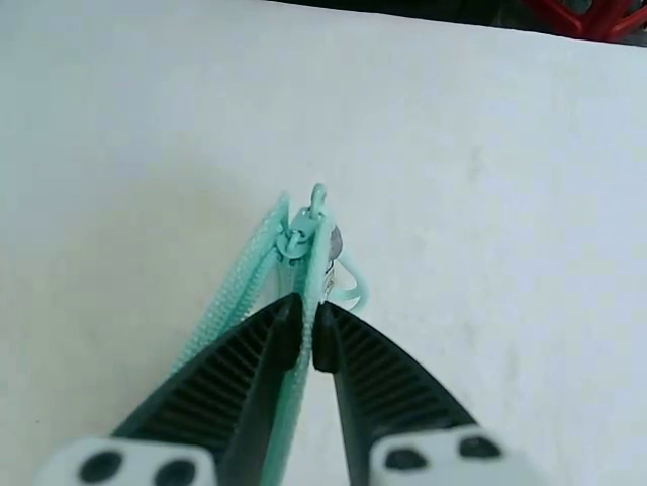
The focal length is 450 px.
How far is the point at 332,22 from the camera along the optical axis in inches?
12.66

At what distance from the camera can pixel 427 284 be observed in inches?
11.81

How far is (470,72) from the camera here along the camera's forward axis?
1.053ft

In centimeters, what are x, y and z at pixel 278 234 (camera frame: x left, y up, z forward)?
(2.0, 0.3, 16.5)

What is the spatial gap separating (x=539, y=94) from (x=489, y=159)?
0.198 ft

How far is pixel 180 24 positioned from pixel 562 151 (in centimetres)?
27.8

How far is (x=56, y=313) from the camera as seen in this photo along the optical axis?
0.285m

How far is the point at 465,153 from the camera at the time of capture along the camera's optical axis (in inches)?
12.29

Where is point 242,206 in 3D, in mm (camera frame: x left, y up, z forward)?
(60, 25, 300)

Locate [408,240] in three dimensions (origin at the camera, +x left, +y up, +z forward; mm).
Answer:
(-50, 2, 302)

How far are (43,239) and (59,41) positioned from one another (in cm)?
13.8

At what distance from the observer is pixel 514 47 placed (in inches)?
12.80

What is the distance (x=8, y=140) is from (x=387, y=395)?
0.322m

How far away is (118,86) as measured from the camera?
1.012 feet

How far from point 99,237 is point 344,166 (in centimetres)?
16.5

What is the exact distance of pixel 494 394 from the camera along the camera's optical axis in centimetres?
29.1

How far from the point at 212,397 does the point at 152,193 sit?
0.233 metres

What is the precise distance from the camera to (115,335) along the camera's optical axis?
0.285 meters
